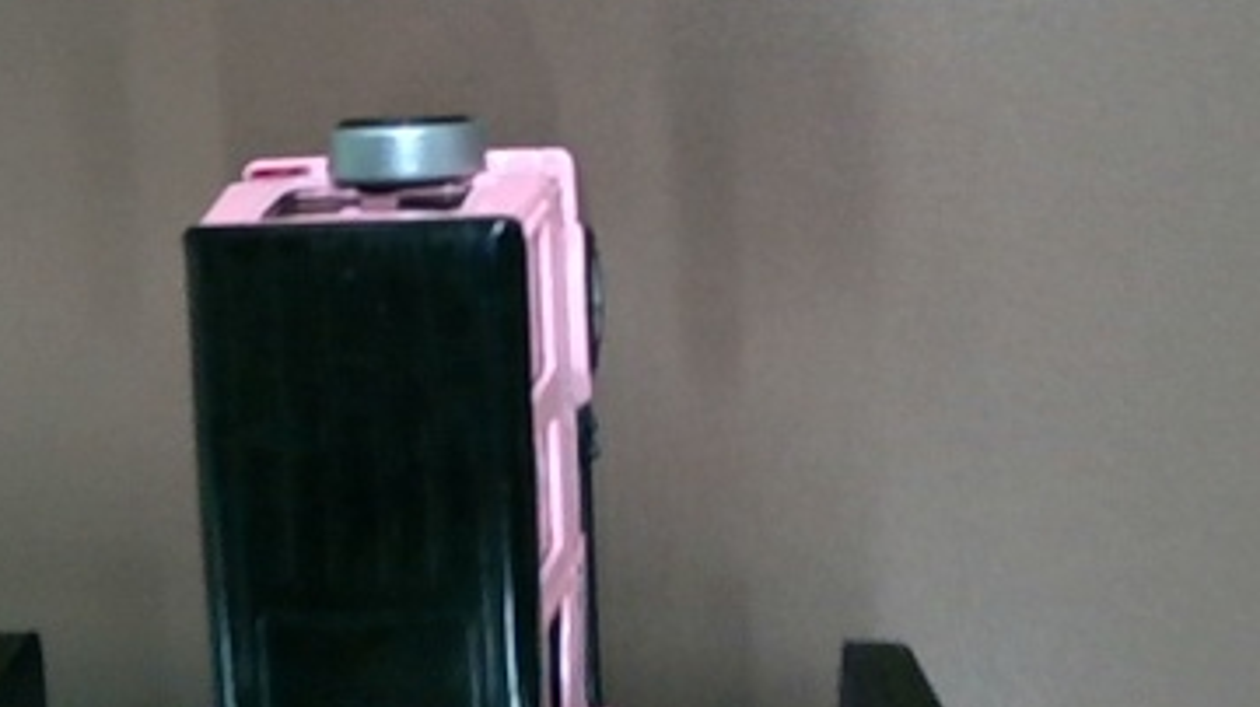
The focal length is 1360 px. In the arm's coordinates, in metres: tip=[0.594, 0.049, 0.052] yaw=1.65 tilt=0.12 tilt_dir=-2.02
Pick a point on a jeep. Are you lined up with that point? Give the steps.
Jeep: at (404, 558)
Where the gripper would land: (454, 670)
Gap right in the picture ≈ -0.001 m
Gap up in the picture ≈ 0.022 m
Picture right, in the arm's axes = (cos(yaw), sin(yaw)) = (cos(1.65), sin(1.65)) = (-0.079, 0.997)
Picture up, in the arm's axes = (-sin(yaw), cos(yaw)) = (-0.997, -0.079)
Move = gap right * picture right + gap up * picture up = -0.001 * (-0.079, 0.997) + 0.022 * (-0.997, -0.079) = (-0.022, -0.003) m
Goal = tip + move = (0.594, 0.049) + (-0.022, -0.003) = (0.572, 0.046) m
Distance to move = sqrt((-0.022)^2 + (-0.003)^2) = 0.022 m
Lined up (within 0.02 m)? 0.022 >= 0.02, so no
